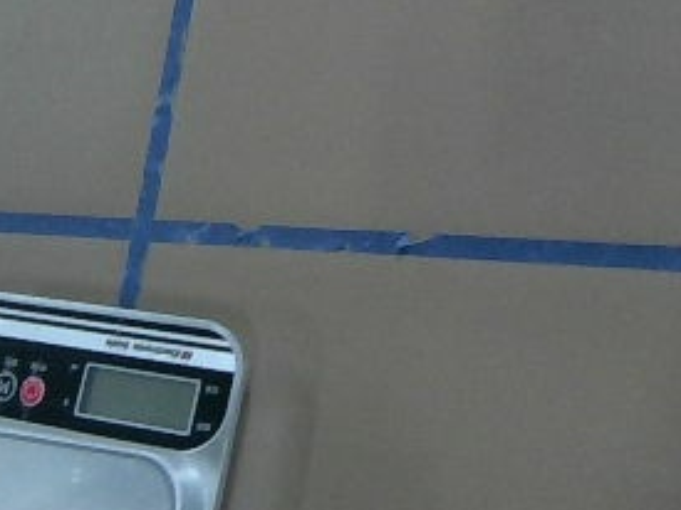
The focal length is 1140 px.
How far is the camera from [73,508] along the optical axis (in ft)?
1.507

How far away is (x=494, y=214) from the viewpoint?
1.482 ft

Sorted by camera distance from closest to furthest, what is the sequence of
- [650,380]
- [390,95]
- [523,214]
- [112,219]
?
[650,380] < [523,214] < [390,95] < [112,219]

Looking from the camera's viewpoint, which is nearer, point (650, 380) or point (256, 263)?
point (650, 380)

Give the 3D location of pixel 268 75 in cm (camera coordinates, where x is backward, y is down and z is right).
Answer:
(-51.1, -8.0, -3.2)

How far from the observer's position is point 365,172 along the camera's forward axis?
48.0cm

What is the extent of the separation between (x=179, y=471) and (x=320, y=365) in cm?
6.7

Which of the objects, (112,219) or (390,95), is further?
(112,219)

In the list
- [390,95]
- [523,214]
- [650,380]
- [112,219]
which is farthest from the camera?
[112,219]

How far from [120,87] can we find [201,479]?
192 mm

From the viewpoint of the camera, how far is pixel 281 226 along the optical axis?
491mm

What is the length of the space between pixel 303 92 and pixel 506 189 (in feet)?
0.347

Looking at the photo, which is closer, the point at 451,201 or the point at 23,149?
the point at 451,201

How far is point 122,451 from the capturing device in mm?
456

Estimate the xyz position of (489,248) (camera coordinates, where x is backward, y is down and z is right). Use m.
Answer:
(-0.450, -0.002, 0.058)

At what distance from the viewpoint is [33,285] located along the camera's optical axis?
53.7 cm

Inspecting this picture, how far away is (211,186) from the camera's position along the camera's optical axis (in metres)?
0.510

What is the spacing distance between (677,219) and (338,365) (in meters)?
0.146

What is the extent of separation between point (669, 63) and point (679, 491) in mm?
163

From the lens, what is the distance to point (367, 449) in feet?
1.484

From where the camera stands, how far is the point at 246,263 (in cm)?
49.4

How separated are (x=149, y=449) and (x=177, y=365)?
34 mm

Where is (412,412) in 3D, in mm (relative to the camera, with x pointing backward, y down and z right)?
(-448, 61, 28)
